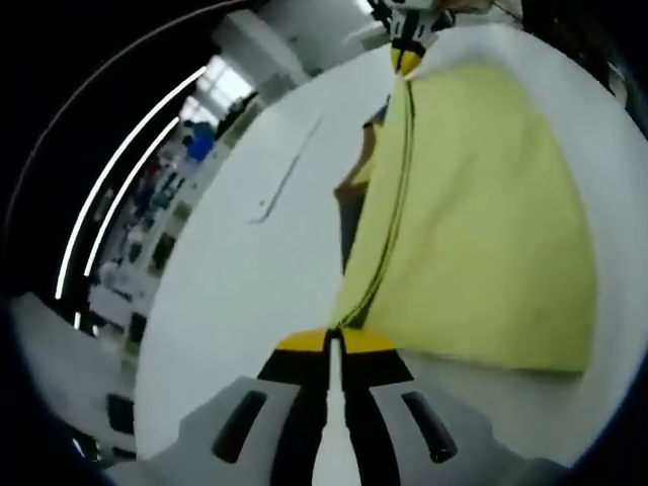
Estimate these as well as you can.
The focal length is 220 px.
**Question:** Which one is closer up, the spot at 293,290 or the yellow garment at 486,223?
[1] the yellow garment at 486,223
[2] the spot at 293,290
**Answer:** [1]

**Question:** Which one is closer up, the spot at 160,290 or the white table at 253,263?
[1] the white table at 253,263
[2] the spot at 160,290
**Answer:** [1]

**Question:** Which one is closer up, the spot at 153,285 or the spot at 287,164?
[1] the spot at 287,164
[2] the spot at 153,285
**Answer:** [1]

